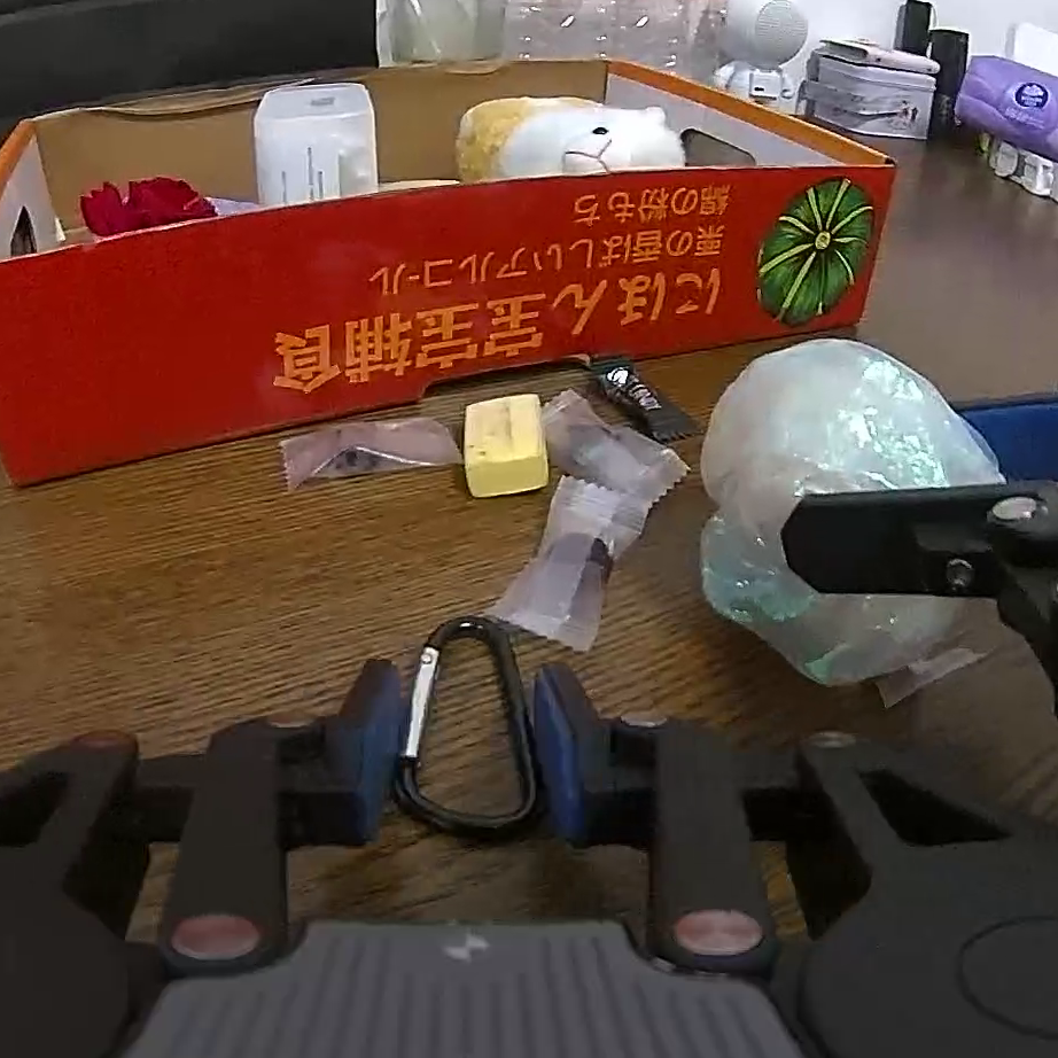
**Before I pick it up, is the yellow eraser at (502, 446) wider than 1.2cm? Return a boolean.**
true

**Length of the straight line joining the small black sachet at (640, 401) and the red rose at (140, 205)? [cm] Digits only.**
18

**What's nearer the camera in this picture, the plush toy at (566, 138) or the white canister at (313, 141)?**
white canister

**Out of the black carabiner at (469, 721) and the red cardboard box at (360, 326), which one is the farther away?**
red cardboard box

**So how far is the red cardboard box at (360, 326) from the white canister at (313, 141)? [cm] Digits only.**
7

